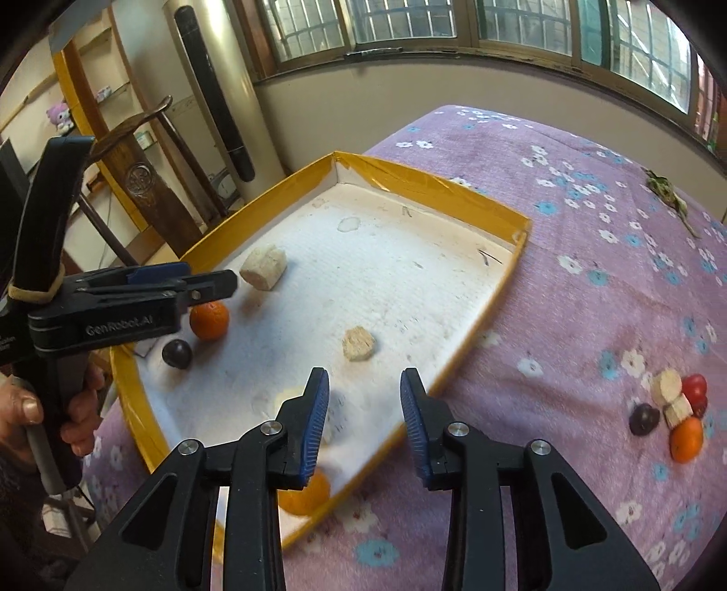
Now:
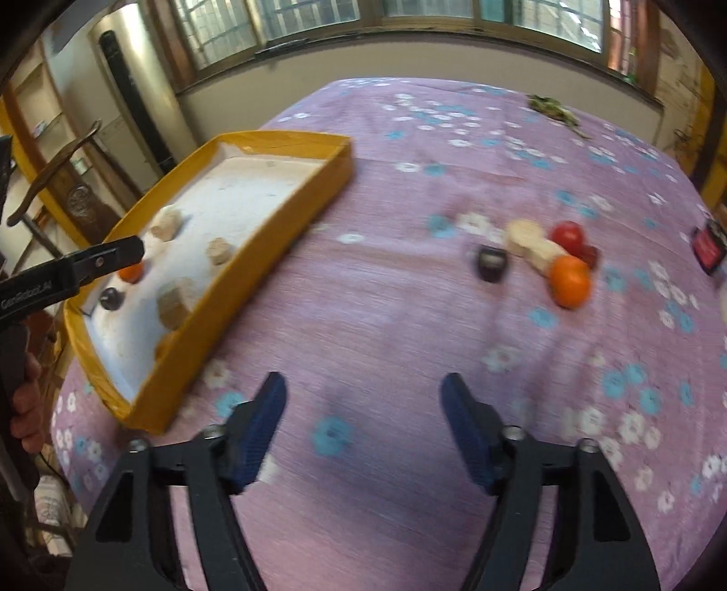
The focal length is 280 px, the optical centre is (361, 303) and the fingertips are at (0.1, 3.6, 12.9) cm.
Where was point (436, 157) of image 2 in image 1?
[593, 255]
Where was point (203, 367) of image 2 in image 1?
[337, 502]
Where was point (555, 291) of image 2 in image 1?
[674, 446]
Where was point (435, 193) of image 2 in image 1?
[602, 316]
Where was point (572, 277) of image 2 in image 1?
[693, 442]
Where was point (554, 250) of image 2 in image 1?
[686, 410]
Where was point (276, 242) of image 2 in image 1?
[459, 360]
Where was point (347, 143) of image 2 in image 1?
[528, 227]
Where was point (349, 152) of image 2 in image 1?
[525, 239]
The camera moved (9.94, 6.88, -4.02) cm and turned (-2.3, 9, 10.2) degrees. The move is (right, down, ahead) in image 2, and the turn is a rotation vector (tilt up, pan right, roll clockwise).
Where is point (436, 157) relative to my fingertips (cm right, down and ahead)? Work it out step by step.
Same point in image 1: (593, 255)
Lens distortion: too large to triangulate
Depth ≈ 27.1 cm
Right of the camera ≈ 8.3 cm
Down from the camera ≈ -16.2 cm
Offset = (right, down, depth) − fingertips = (8.3, -16.2, 27.1) − (0.1, 3.6, 12.9) = (8.2, -19.8, 14.2) cm
Is that point where the fingertips would close? no
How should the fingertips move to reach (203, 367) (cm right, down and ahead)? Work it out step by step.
Same point in image 1: (337, 502)
Lens distortion: too large to triangulate
Depth ≈ 17.7 cm
Right of the camera ≈ -11.5 cm
Down from the camera ≈ 4.7 cm
Offset = (right, down, depth) − fingertips = (-11.5, 4.7, 17.7) − (0.1, 3.6, 12.9) = (-11.6, 1.1, 4.8) cm
Is that point where the fingertips would close? no
